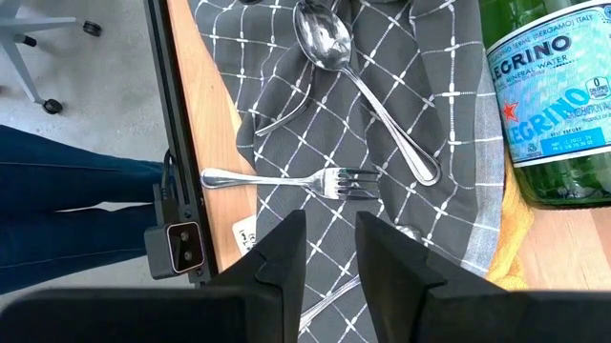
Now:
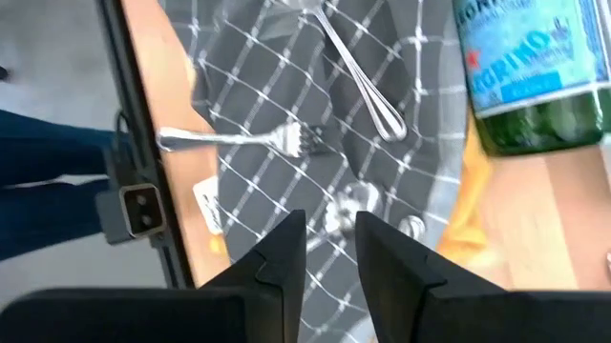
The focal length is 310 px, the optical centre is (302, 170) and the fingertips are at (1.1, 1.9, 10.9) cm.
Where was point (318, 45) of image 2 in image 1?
[357, 96]
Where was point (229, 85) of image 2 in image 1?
[273, 131]
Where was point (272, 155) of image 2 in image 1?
[309, 197]
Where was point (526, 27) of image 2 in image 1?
[564, 84]
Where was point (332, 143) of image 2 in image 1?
[370, 188]
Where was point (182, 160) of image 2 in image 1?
[224, 199]
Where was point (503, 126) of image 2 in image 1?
[544, 177]
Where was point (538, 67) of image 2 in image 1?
[579, 122]
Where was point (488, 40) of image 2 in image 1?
[524, 94]
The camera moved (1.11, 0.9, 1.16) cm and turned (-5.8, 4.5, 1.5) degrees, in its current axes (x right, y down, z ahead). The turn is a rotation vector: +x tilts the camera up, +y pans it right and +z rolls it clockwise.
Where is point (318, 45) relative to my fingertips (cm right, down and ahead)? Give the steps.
In image 1: (357, 96)
Lens distortion: small
Without the rotation = (357, 96) rotated by (5.8, -4.5, -1.5) degrees = (331, 62)
Disparity in y = 62 - 45 = 17 px
Pixels from centre = 62 - 170 = -108 px
Depth = (focal length * move down - pixels from centre * move ahead) / disparity = (310 * 0.9 - (-108) * 1.16) / 17 = (279 - (-125.28)) / 17 = 404.28 / 17 = 23.8 cm
Right of the camera = (x - centre x) * depth / focal length = (318 - 302) * 23.8 / 310 = 1.2 cm
Down from the camera = (y - centre y) * depth / focal length = (45 - 170) * 23.8 / 310 = -9.6 cm
From the fingertips = (right, down, depth) - fingertips = (1.2, -9.6, 23.8) - (1.1, 1.9, 10.9) = (0.1, -11.5, 12.9) cm
Between the fingers? no
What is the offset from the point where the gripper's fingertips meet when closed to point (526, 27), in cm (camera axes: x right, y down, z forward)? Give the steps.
In image 1: (564, 84)
Lens distortion: small
Without the rotation = (564, 84) rotated by (5.8, -4.5, -1.5) degrees = (530, 49)
Disparity in y = 49 - 27 = 22 px
Pixels from centre = 49 - 170 = -121 px
Depth = (focal length * move down - pixels from centre * move ahead) / disparity = (310 * 0.9 - (-121) * 1.16) / 22 = (279 - (-140.36)) / 22 = 419.36 / 22 = 19.1 cm
Right of the camera ~ 14.0 cm
Down from the camera ~ -8.9 cm
From the fingertips = (right, down, depth) - fingertips = (14.0, -8.9, 19.1) - (1.1, 1.9, 10.9) = (12.9, -10.8, 8.2) cm
Between the fingers? no
